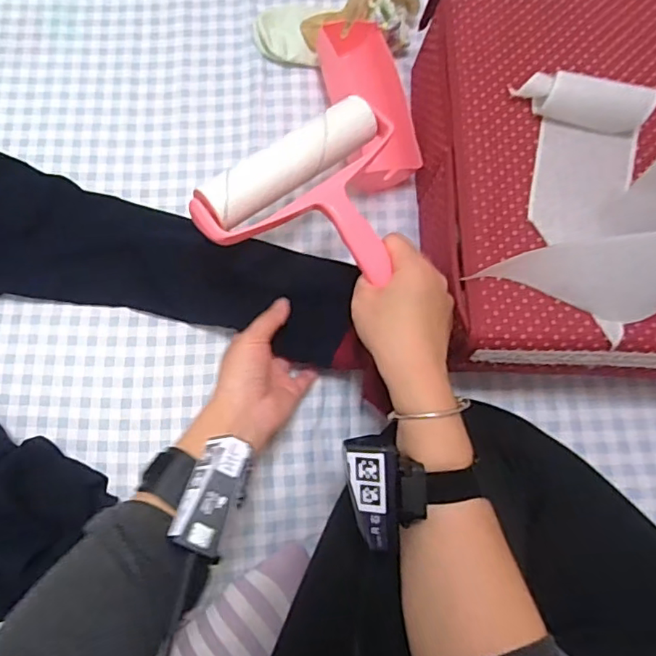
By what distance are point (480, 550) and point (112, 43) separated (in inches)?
23.52

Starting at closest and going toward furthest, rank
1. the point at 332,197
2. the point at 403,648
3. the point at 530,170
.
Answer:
the point at 403,648 < the point at 332,197 < the point at 530,170

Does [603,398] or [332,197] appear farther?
[603,398]

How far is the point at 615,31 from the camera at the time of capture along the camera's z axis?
1.666 feet

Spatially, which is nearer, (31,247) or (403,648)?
(403,648)

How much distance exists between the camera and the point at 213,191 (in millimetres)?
409

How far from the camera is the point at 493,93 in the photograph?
18.87 inches

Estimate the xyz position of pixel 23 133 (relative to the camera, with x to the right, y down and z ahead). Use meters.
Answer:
(-0.323, -0.206, 0.521)

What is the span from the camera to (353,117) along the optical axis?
45.3cm

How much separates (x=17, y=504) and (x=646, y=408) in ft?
1.805

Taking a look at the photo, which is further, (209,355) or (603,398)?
(603,398)

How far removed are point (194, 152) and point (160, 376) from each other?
0.774ft

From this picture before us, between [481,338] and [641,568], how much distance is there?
220 millimetres

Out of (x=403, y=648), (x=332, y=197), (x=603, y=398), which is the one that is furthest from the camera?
(x=603, y=398)

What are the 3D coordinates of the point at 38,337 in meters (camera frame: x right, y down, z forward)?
(-0.278, 0.008, 0.476)

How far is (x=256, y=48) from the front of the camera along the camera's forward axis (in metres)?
0.580

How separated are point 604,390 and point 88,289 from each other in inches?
19.22

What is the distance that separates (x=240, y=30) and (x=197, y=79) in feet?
0.252

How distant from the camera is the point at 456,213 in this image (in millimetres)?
458

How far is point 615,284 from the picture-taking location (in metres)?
0.429

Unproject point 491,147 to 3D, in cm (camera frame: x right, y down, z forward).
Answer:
(12.6, -14.8, 46.9)

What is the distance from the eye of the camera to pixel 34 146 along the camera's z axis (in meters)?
0.519

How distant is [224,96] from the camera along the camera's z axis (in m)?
0.567
